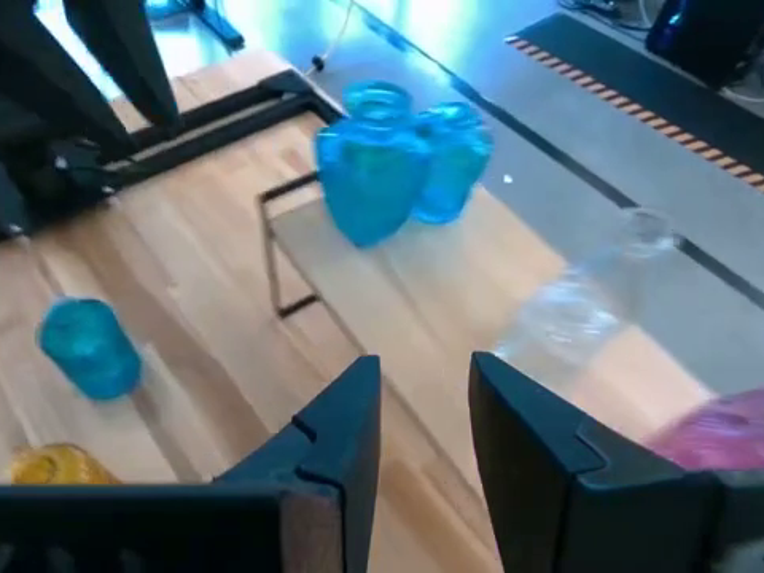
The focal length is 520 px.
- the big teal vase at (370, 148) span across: 8.1 centimeters.
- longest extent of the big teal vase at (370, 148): 12.0 centimeters.
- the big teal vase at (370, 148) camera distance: 36.0 centimeters.
